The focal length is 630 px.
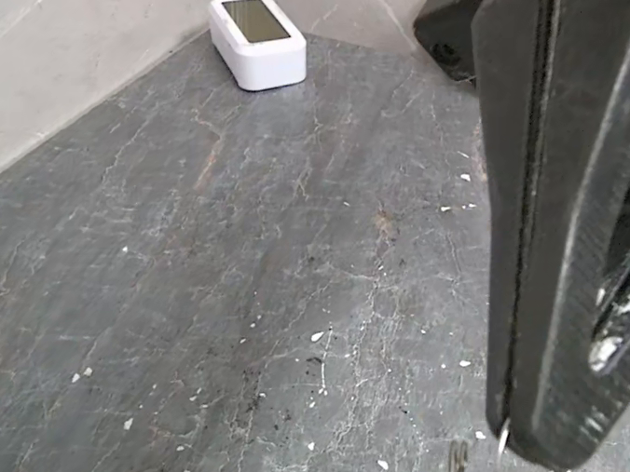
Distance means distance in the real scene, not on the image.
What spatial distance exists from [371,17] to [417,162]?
0.28 m

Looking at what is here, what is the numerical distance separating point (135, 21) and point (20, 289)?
0.34 metres

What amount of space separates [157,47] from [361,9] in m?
0.24

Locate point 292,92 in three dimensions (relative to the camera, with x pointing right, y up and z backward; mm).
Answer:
(-18, 147, -689)

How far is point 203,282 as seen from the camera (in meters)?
0.51

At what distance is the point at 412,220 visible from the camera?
530mm

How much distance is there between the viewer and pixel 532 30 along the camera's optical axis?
4.08 inches

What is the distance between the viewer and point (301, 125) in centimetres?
64.2

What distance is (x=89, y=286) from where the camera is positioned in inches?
20.28

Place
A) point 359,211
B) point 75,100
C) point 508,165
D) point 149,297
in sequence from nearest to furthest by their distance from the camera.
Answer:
point 508,165
point 149,297
point 359,211
point 75,100

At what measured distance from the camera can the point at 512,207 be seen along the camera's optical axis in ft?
0.32

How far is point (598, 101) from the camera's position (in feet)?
0.29

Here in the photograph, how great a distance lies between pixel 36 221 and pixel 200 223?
0.426 ft

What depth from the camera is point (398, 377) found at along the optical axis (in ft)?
1.40

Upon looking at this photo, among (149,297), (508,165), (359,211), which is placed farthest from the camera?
(359,211)

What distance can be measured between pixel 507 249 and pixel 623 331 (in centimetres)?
2.4

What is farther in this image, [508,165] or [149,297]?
[149,297]

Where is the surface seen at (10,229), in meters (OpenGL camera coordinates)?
(-0.231, 0.009, -0.569)

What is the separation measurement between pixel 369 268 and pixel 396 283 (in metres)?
0.03

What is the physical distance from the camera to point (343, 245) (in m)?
0.52

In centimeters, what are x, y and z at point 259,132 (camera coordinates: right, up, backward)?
(-4.7, 9.8, -64.0)

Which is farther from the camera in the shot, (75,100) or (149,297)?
(75,100)
